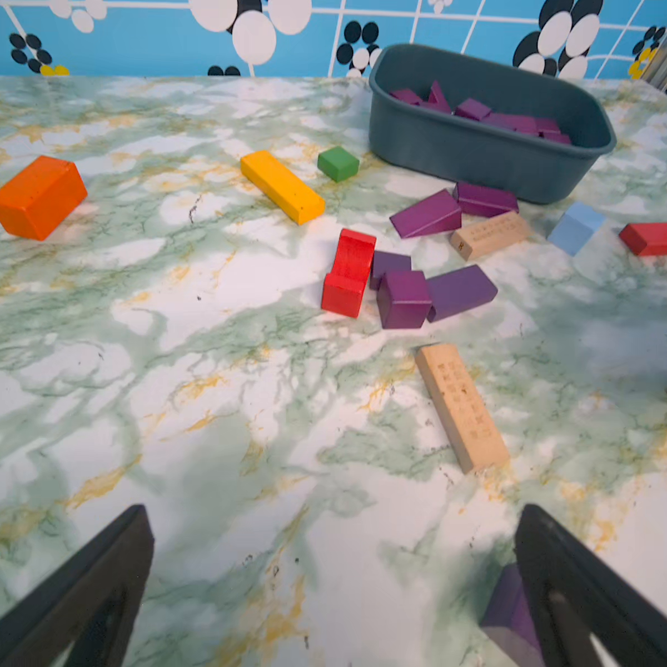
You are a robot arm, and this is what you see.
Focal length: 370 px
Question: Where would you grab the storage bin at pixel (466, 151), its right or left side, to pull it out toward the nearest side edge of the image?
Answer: right

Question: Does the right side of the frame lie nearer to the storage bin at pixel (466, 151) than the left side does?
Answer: yes

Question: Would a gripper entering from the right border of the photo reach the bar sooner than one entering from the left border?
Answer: yes

